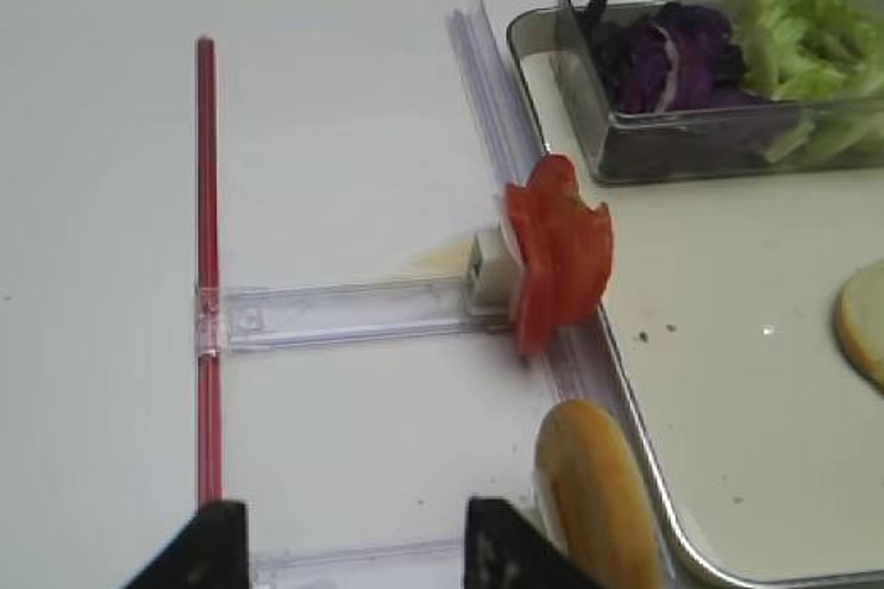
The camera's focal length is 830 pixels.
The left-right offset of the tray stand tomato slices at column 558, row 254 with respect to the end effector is 4 inches right.
